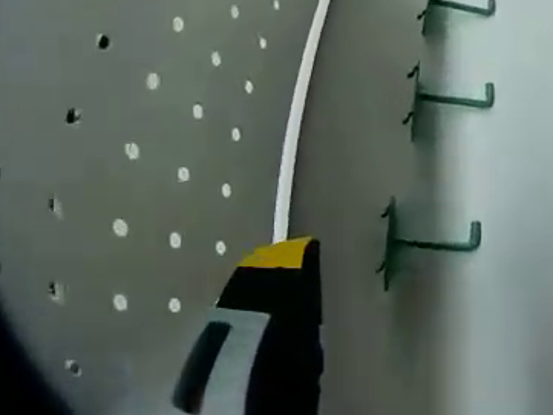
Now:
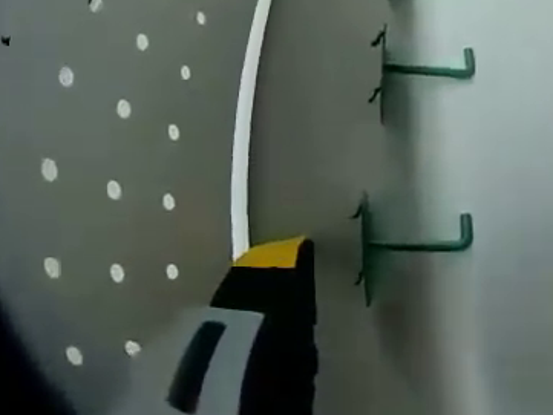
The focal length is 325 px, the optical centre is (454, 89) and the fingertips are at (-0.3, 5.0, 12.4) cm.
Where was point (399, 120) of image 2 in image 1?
[427, 139]
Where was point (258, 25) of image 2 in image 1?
[308, 55]
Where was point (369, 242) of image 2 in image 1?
[394, 238]
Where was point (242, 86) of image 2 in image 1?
[293, 106]
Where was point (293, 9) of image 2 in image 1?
[341, 41]
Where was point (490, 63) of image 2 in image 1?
[512, 93]
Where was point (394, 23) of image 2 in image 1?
[427, 59]
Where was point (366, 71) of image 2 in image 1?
[401, 97]
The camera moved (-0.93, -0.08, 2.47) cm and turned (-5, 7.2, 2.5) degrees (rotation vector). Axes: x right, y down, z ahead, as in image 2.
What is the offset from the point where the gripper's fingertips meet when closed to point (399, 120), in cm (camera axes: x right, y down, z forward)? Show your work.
Same point in image 1: (427, 139)
Lens distortion: too large to triangulate
Depth ≈ 13.8 cm
Right of the camera = (x − centre x) × depth ÷ focal length = (399 − 454) × 13.8 ÷ 325 = -2.3 cm
Down from the camera = (y − centre y) × depth ÷ focal length = (120 − 89) × 13.8 ÷ 325 = 1.3 cm
From the fingertips = (right, down, depth) − fingertips = (-2.3, 1.3, 13.8) − (-0.3, 5.0, 12.4) = (-2.0, -3.7, 1.4) cm
Would the fingertips close on that exact spot? no
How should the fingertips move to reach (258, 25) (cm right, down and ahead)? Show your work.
Same point in image 1: (308, 55)
Lens distortion: too large to triangulate
Depth ≈ 15.5 cm
Right of the camera ≈ -11.0 cm
Down from the camera ≈ -3.6 cm
From the fingertips = (right, down, depth) − fingertips = (-11.0, -3.6, 15.5) − (-0.3, 5.0, 12.4) = (-10.7, -8.6, 3.1) cm
Would the fingertips close on that exact spot? no
